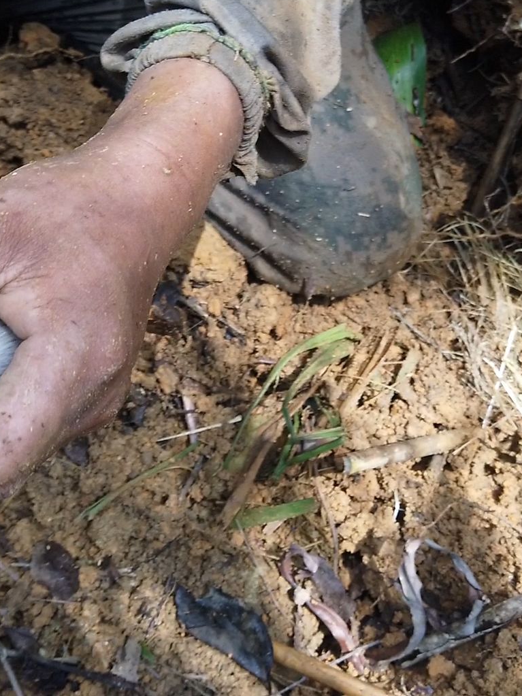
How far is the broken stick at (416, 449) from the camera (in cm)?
45.8
